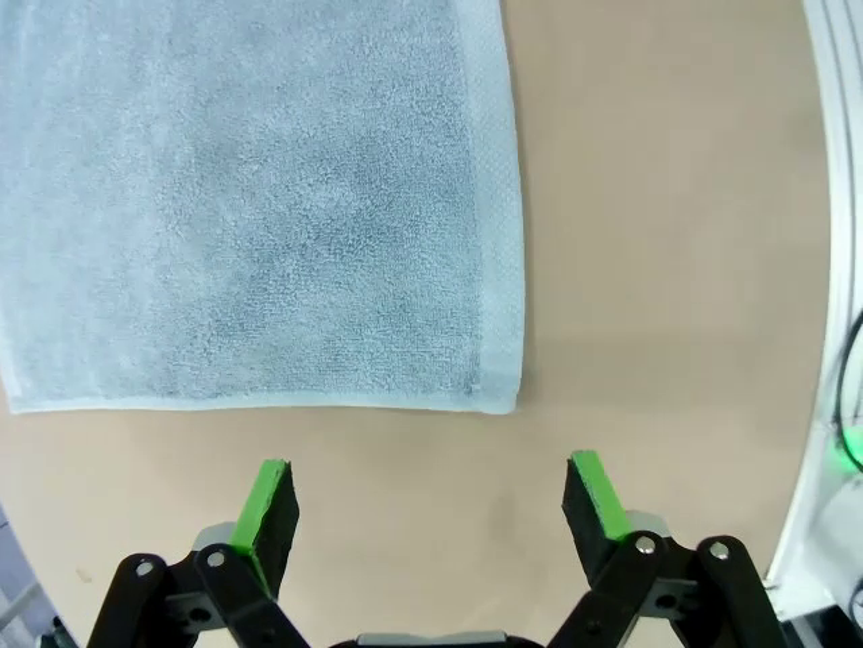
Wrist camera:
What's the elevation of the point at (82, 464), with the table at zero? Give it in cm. 0.0 cm.
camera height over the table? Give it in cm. 19.4 cm.
